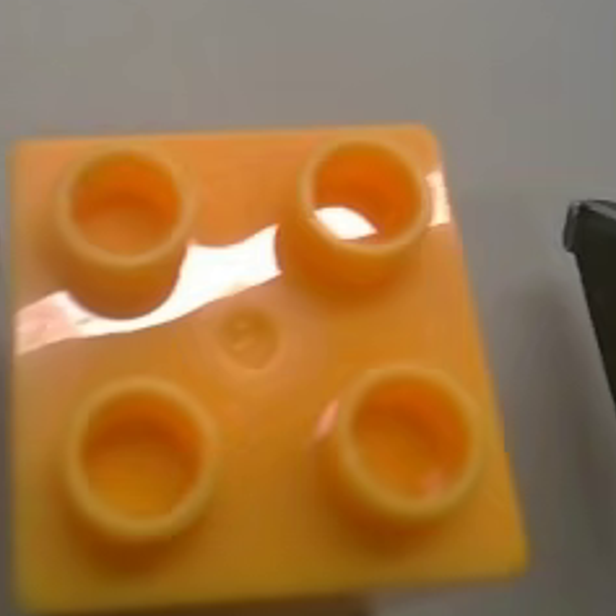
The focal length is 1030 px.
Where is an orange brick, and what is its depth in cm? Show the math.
Pixel: (256, 414)
Endpoints: (15, 378), (482, 357)
Span in the image = sqrt((482 - 15)**2 + (378 - 357)**2) = 467 px
True span ~ 3.6 cm
Distance from the camera = focal length * true span / span in the image = 1030 * 3.6 / 467 = 7.9 cm
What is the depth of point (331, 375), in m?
0.08
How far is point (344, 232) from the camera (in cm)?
8.5
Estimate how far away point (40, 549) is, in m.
0.07
